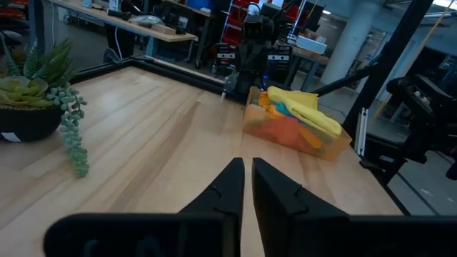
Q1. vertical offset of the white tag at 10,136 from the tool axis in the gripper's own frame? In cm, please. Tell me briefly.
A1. The gripper should go 5.2 cm down.

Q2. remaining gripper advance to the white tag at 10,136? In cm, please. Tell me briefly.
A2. 17.5 cm along the approach axis.

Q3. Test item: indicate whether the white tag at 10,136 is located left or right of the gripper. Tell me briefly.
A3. Left!

